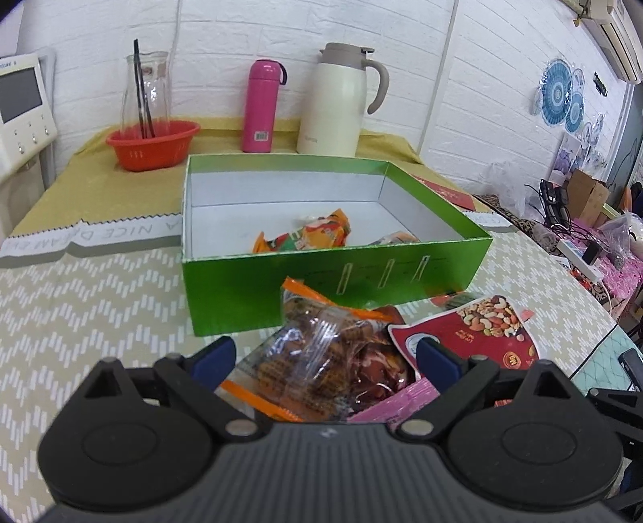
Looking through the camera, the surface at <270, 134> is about 56 cm away.
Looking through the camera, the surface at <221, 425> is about 6 cm away.
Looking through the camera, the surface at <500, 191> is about 90 cm away.
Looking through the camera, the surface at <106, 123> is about 45 cm away.
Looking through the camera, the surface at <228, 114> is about 57 cm away.
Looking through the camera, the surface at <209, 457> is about 5 cm away.
